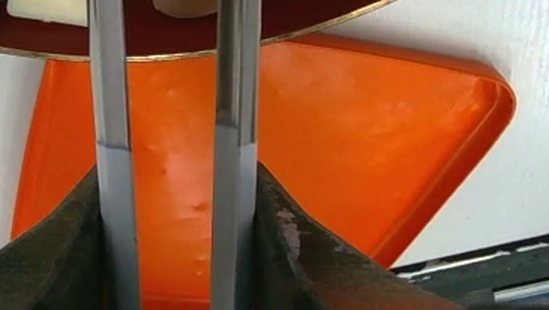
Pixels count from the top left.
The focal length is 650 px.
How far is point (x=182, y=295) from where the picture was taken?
around 13.6 inches
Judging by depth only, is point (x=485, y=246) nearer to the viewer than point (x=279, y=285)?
nope
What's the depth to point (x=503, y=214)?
around 13.9 inches
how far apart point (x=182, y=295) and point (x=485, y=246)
around 6.6 inches
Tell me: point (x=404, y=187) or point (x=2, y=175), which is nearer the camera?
point (x=2, y=175)
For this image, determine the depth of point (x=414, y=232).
around 13.0 inches
